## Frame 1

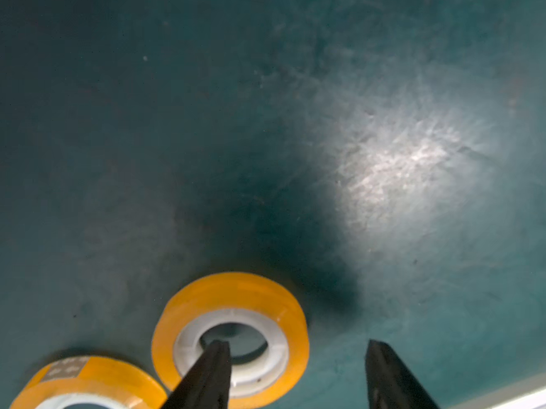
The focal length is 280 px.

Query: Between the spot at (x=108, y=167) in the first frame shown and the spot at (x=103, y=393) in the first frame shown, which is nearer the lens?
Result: the spot at (x=108, y=167) in the first frame shown
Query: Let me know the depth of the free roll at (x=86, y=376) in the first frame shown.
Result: 104 millimeters
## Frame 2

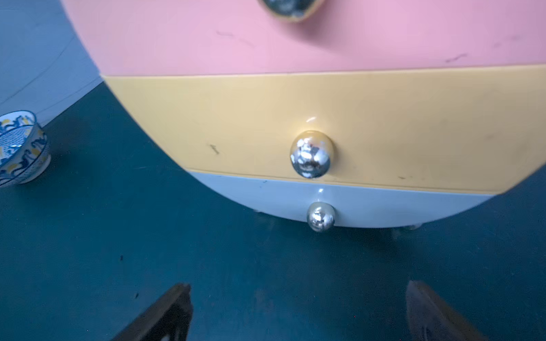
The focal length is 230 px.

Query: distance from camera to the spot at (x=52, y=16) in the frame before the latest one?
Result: 69 millimeters
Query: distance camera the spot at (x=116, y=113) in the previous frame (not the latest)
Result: 76 millimeters
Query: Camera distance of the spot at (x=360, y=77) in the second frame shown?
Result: 74 millimeters
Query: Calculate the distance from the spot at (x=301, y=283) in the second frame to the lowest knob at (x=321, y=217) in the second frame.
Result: 98 millimeters
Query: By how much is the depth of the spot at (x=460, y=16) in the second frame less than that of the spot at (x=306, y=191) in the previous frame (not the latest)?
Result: 27 millimeters
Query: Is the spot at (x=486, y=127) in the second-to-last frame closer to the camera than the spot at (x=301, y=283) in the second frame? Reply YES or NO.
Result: YES
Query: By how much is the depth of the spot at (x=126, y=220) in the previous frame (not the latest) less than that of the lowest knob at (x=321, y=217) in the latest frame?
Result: 59 millimeters
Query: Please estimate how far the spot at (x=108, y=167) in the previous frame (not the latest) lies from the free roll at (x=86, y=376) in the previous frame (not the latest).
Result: 71 millimeters
